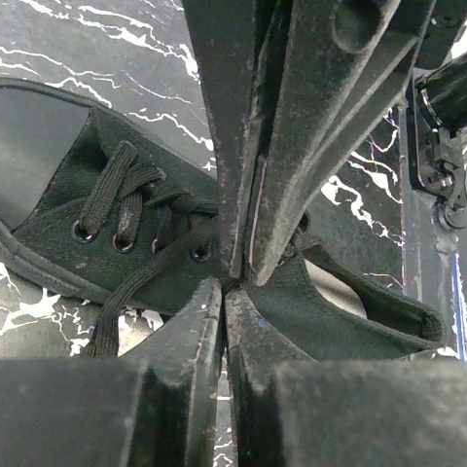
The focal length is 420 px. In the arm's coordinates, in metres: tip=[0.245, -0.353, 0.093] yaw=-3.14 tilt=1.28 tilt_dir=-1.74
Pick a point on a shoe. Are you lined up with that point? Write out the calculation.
Shoe: pixel (64, 187)
Spot straight below the gripper: (221, 287)
Error right in the image ~ -0.054 m
Error up in the image ~ 0.038 m
Image right, in the arm's axes = (cos(yaw), sin(yaw)) = (cos(-3.14), sin(-3.14)) = (-1.000, -0.002)
Image up, in the arm's axes = (-sin(yaw), cos(yaw)) = (0.002, -1.000)
Move = error right * image right + error up * image up = -0.054 * (-1.000, -0.002) + 0.038 * (0.002, -1.000) = (0.054, -0.038) m
Target = tip + move = (0.245, -0.353) + (0.054, -0.038) = (0.299, -0.391) m
Distance to move = sqrt(0.054**2 + (-0.038)**2) = 0.066 m
Lined up (within 0.02 m)? 0.066 >= 0.02, so no
